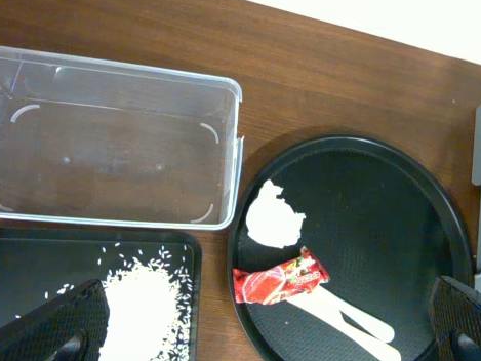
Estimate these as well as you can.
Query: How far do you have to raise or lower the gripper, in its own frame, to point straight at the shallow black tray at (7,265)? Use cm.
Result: Down 19 cm
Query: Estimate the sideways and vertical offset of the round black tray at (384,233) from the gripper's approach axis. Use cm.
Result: Right 17 cm, then down 22 cm
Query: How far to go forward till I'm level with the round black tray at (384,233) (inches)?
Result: 14 in
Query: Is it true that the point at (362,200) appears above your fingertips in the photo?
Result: Yes
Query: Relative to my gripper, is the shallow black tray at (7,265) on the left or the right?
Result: Left
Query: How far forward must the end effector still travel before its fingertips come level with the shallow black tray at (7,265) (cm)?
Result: 23 cm
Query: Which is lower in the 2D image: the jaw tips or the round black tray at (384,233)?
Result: The jaw tips
